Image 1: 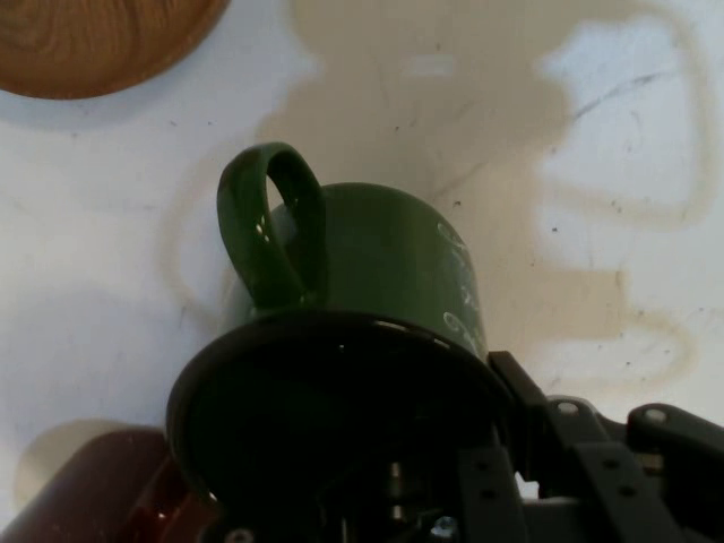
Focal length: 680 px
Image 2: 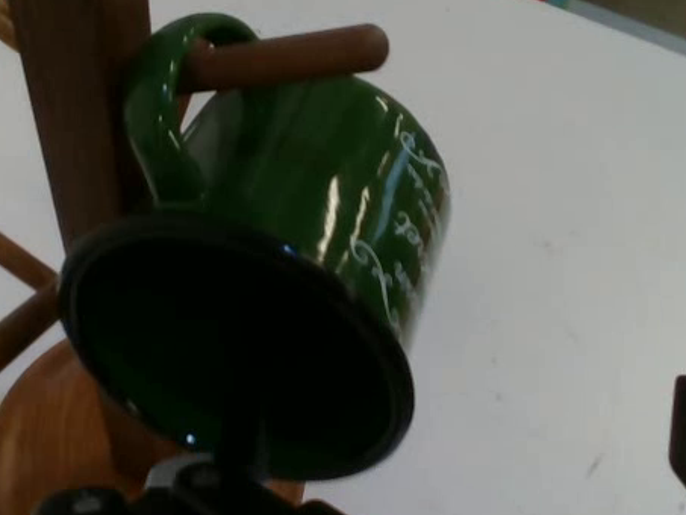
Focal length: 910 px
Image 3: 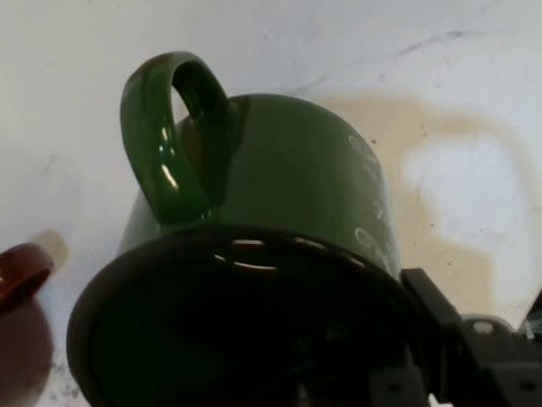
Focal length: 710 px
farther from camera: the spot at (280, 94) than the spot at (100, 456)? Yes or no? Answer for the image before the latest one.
No.

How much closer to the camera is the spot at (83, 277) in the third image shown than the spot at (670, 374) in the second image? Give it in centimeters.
16.5

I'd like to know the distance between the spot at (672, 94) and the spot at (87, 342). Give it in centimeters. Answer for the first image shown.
24.8

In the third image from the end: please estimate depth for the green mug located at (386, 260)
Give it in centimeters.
16.2

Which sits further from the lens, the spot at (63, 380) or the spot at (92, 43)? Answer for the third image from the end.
spot at (63, 380)

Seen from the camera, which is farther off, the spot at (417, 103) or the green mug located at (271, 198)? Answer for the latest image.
spot at (417, 103)

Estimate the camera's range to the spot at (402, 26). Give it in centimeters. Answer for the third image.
31.7

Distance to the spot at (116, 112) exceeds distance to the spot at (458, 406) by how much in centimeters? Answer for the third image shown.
19.6

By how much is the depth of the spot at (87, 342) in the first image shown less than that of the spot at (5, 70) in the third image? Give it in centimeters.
4.6

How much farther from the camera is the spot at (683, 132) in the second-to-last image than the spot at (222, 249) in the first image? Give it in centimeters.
34.1

